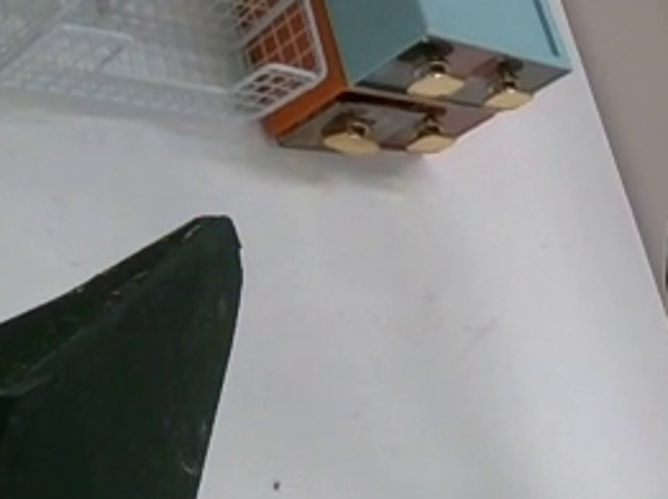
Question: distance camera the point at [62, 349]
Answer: 10.0 cm

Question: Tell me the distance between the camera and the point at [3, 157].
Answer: 53.4 cm

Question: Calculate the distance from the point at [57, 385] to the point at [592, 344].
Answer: 79.5 cm

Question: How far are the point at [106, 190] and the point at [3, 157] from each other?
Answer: 5.8 cm

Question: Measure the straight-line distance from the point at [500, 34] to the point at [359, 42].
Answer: 9.5 cm

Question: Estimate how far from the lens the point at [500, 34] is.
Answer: 63.3 cm

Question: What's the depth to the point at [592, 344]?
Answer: 84.8 cm

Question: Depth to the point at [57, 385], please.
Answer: 9.5 cm

